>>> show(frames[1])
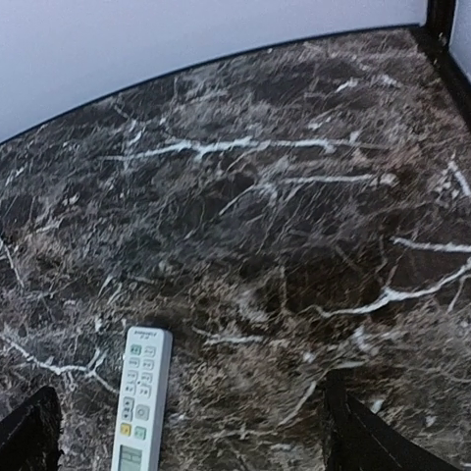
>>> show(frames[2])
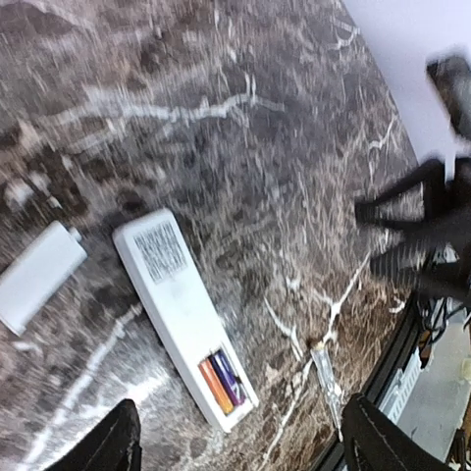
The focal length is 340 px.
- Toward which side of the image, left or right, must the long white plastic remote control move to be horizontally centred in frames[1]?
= right
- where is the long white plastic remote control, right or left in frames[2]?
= left
